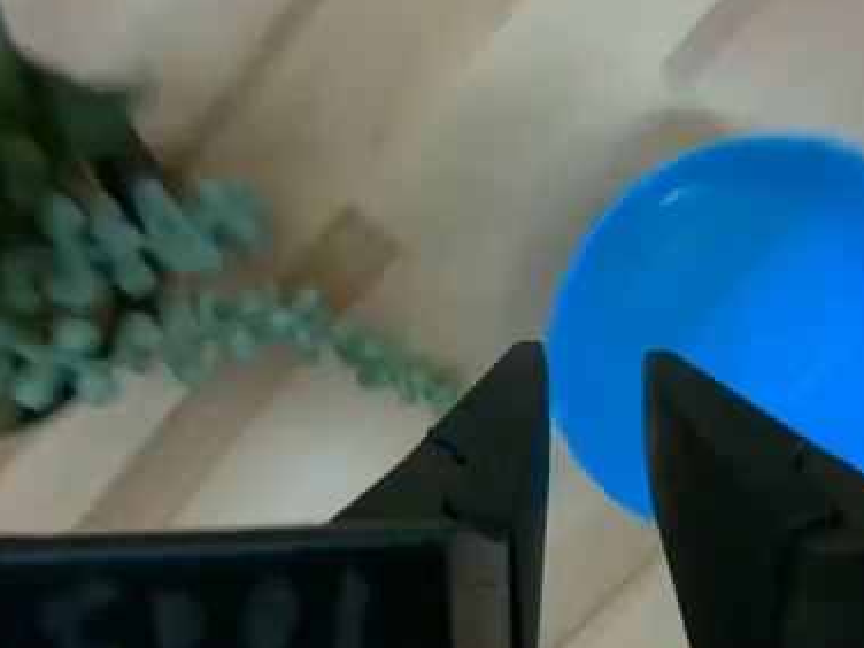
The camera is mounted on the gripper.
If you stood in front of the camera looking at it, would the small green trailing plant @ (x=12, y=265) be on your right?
Yes
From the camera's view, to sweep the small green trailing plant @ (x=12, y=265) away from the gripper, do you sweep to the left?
Yes
